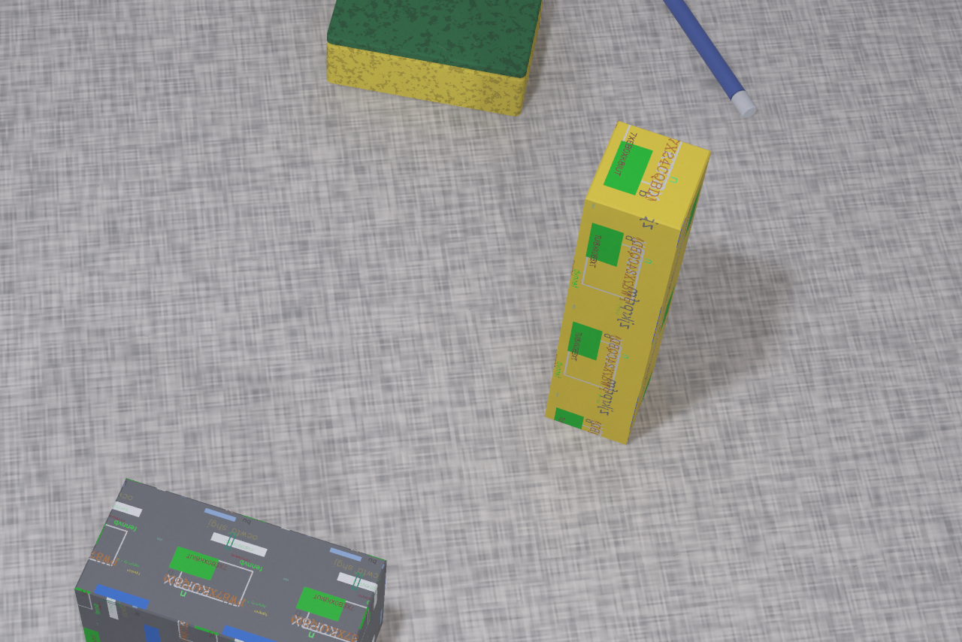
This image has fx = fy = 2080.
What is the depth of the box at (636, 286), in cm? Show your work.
Physical span ≈ 4.9 cm
Edge pixels: (572, 269), (672, 296)
Span in pixels = sqrt((672 - 572)^2 + (296 - 269)^2) = 104 px
Depth = focal length * physical span / span in pixels = 2080 * 4.9 / 104 = 98.0 cm
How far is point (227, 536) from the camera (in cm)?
94.4
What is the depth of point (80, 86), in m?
1.164
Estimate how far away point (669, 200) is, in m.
0.910
